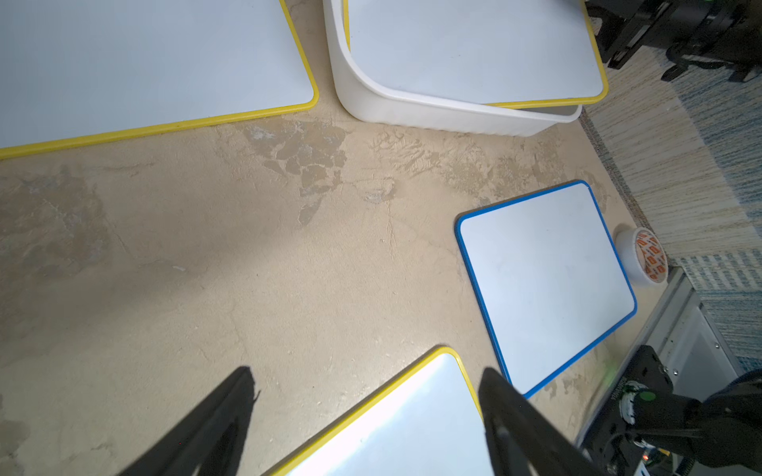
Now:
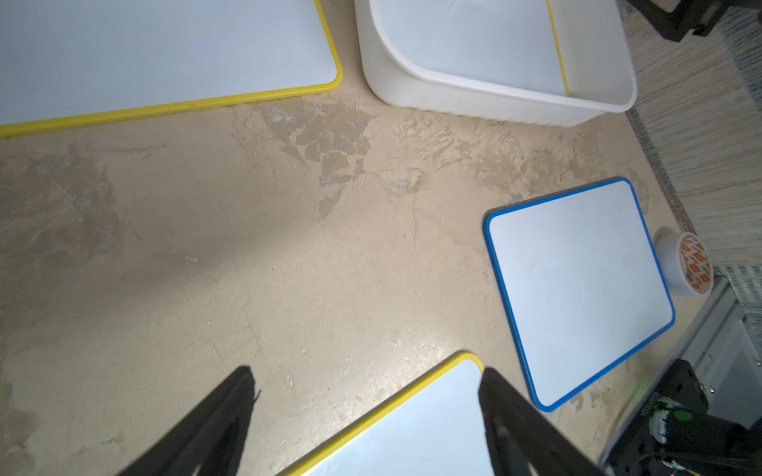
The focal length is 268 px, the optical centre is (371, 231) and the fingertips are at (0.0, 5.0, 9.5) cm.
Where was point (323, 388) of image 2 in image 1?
[308, 386]
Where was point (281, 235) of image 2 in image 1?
[265, 243]
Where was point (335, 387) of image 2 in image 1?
[320, 384]
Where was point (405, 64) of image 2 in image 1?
[371, 85]
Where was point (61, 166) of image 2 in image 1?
[52, 185]
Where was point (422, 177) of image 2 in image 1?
[396, 185]
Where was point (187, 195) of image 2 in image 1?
[174, 208]
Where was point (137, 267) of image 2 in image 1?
[127, 277]
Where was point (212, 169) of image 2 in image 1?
[197, 184]
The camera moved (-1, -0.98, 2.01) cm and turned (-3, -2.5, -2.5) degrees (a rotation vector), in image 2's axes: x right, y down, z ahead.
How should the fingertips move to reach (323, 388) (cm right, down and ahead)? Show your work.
Match in image 1: (308, 386)
Lens distortion: small
Corrected for the turn = (308, 386) rotated by (3, 2.5, 2.5) degrees = (316, 364)
Shift in y = 364 - 388 = -24 px
Pixels from centre = 364 - 231 = 133 px
Depth = (focal length · move down - pixels from centre · move ahead) / shift = (268 · (-0.98) - 133 · 2.01) / (-24) = (-262.64 - 267.33) / (-24) = -529.97 / (-24) = 22.1 cm
Right of the camera ≈ -4.0 cm
Down from the camera ≈ 12.2 cm
Offset = (right, down, depth) - fingertips = (-4.0, 12.2, 22.1) - (0.0, 5.0, 9.5) = (-4.0, 7.2, 12.6) cm
If I closed now, would that point be between the fingertips? no
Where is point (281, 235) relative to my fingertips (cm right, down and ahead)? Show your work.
Match in image 1: (265, 243)
Lens distortion: small, but non-square pixels can throw off triangulation
Estimated depth ≈ 23.1 cm
Right of the camera = (x - centre x) · depth / focal length = (281 - 371) · 23.1 / 268 = -7.8 cm
Down from the camera = (y - centre y) · depth / focal length = (235 - 231) · 23.1 / 268 = 0.3 cm
Offset = (right, down, depth) - fingertips = (-7.8, 0.3, 23.1) - (0.0, 5.0, 9.5) = (-7.8, -4.7, 13.6) cm
If I closed now, would that point be between the fingertips? no
